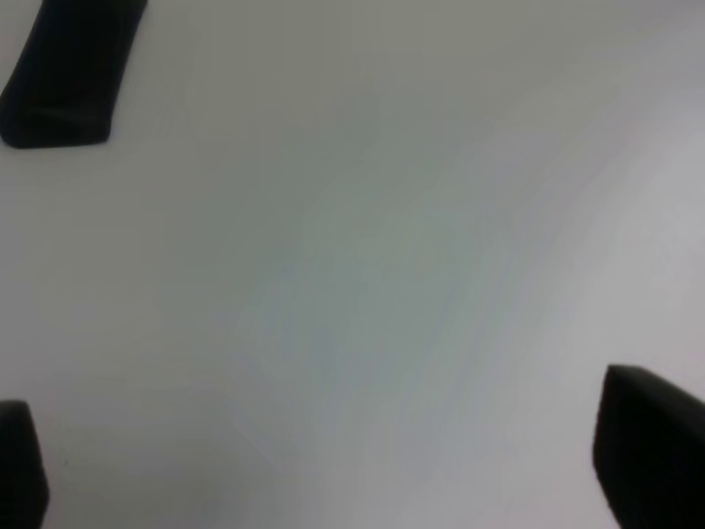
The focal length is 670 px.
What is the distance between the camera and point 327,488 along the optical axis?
0.345m

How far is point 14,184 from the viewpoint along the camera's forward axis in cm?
45.0

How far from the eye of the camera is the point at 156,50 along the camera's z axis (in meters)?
0.519

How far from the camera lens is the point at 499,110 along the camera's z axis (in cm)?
48.7

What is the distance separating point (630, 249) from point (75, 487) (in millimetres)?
345

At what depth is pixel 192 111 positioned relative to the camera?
48.6 cm

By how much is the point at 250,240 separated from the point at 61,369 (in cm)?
13.1

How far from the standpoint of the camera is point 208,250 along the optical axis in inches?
16.65

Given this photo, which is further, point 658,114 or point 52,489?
point 658,114

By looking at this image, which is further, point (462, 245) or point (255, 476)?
point (462, 245)

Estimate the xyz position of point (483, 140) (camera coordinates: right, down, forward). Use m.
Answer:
(0.086, -0.096, 0.472)

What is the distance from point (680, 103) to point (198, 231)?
352 millimetres

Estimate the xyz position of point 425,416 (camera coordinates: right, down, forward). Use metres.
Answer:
(0.036, 0.074, 0.366)

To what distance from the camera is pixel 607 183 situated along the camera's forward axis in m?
0.452

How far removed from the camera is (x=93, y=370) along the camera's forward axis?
0.380 m

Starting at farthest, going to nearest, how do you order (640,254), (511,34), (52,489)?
(511,34)
(640,254)
(52,489)

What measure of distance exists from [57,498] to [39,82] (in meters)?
0.277

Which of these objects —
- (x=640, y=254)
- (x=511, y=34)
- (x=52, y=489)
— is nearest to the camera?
(x=52, y=489)

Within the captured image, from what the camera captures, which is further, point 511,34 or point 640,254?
point 511,34

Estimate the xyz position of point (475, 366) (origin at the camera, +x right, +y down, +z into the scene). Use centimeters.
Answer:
(6.5, 4.9, 38.1)

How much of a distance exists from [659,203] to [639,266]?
5.4 cm

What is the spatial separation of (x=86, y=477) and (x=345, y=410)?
0.136 meters

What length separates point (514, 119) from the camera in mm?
482
